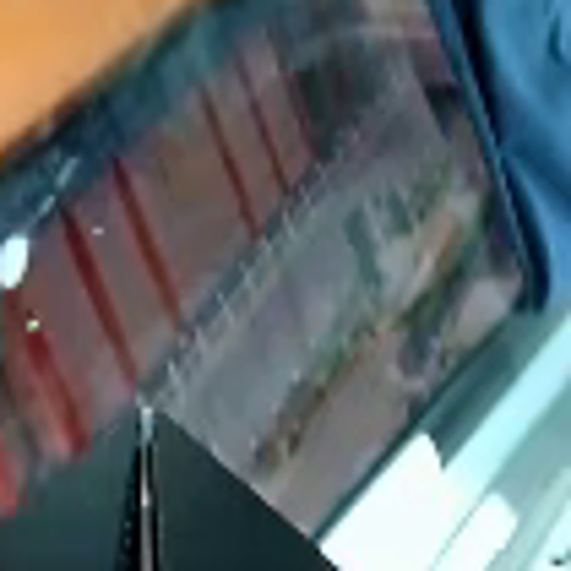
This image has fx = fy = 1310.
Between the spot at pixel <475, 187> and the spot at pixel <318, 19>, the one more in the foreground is the spot at pixel <318, 19>.
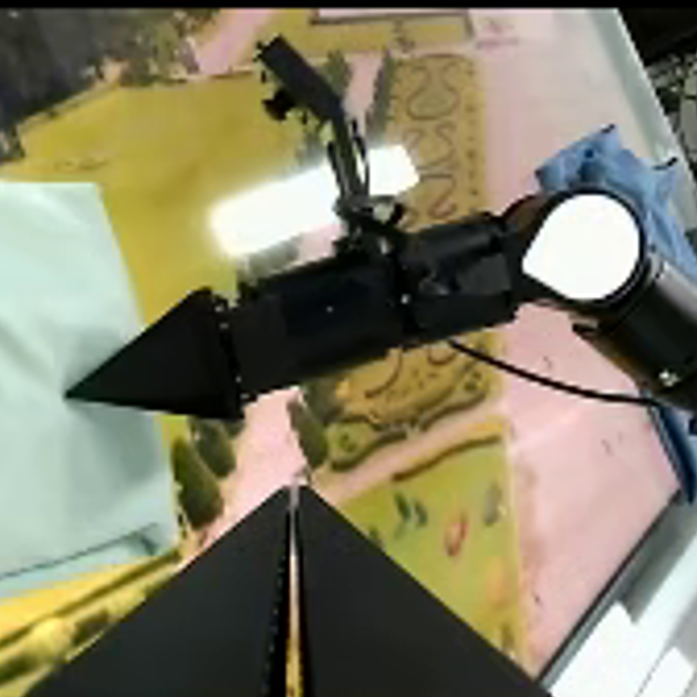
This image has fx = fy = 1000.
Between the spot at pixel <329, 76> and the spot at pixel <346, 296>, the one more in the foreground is the spot at pixel <346, 296>.
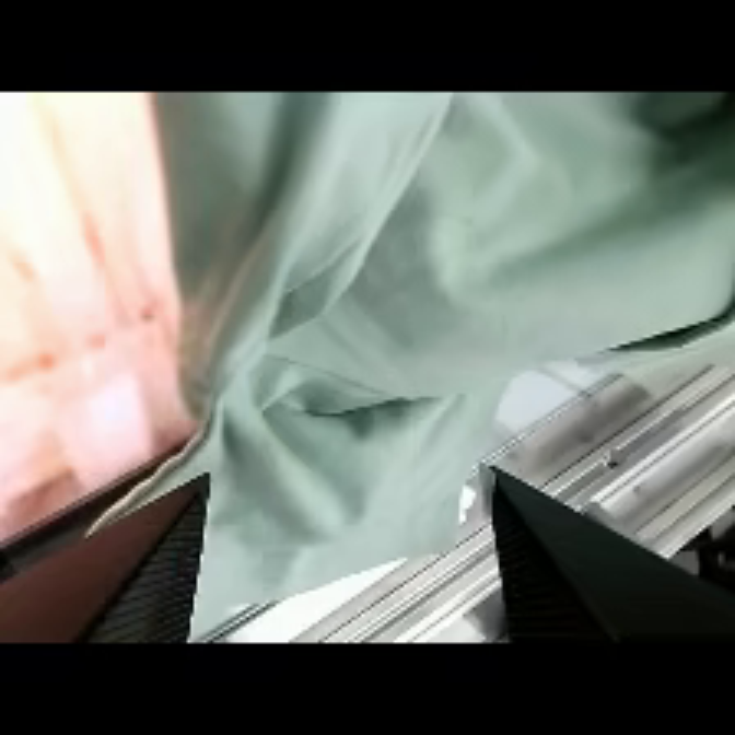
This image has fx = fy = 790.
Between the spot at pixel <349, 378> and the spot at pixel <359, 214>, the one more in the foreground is the spot at pixel <359, 214>.
